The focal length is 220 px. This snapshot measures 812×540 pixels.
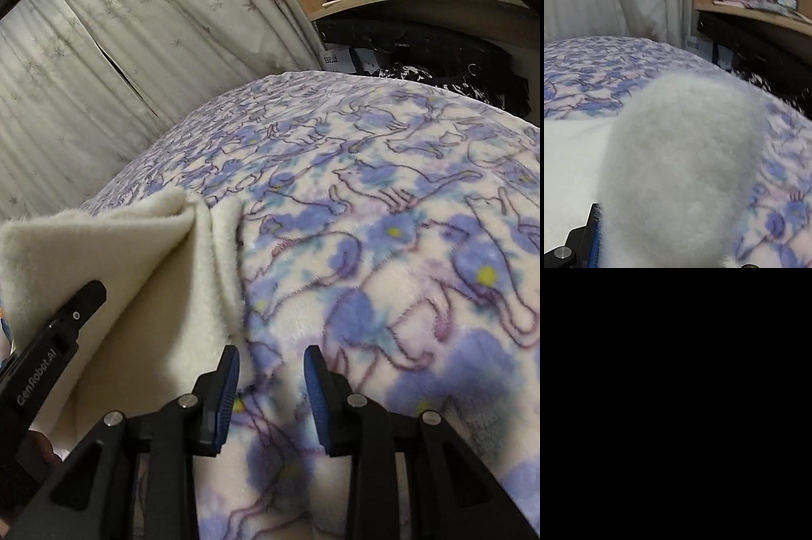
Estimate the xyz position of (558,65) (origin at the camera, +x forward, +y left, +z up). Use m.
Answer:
(0.591, 0.356, 0.225)

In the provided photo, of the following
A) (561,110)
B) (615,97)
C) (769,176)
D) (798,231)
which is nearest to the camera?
(798,231)

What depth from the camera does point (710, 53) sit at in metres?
1.175

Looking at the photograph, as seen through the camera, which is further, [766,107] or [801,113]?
[801,113]

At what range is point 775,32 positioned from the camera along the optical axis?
2.788 ft

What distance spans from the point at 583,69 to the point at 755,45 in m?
0.727

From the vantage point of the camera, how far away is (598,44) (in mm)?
860

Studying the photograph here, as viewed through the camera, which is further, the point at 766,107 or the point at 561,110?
the point at 766,107

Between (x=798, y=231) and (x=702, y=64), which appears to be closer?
(x=798, y=231)

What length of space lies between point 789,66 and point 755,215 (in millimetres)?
778

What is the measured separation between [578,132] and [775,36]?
0.974 m

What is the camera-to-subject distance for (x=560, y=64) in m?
0.600

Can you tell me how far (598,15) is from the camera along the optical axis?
108.7 cm

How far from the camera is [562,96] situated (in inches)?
16.75

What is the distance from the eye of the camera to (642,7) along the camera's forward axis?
1070 mm

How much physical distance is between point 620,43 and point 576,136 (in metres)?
0.834

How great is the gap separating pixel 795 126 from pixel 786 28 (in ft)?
1.854

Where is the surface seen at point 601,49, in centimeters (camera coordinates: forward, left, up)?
(79.0, 28.2, 33.8)

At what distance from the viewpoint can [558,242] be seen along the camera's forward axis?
0.108 metres

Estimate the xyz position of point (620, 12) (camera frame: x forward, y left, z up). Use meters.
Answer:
(1.155, 0.294, 0.737)

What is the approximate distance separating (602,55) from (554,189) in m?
0.669

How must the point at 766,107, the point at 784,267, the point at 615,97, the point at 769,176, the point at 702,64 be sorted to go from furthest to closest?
the point at 702,64, the point at 766,107, the point at 615,97, the point at 769,176, the point at 784,267

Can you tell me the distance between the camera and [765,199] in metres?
0.259
